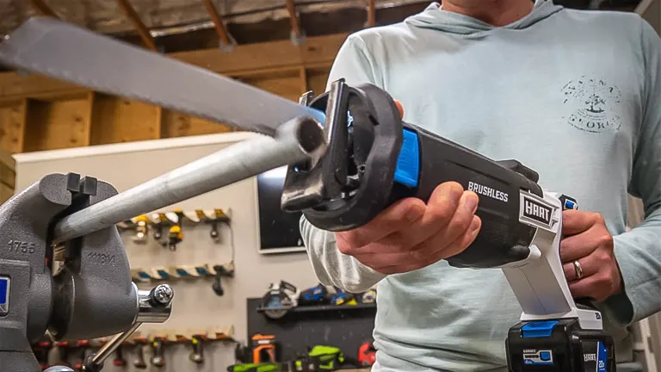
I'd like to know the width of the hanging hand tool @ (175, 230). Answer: 0.05 m.
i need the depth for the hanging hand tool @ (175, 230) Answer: 3.46 m.
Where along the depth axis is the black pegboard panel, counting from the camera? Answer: 3.28 m.
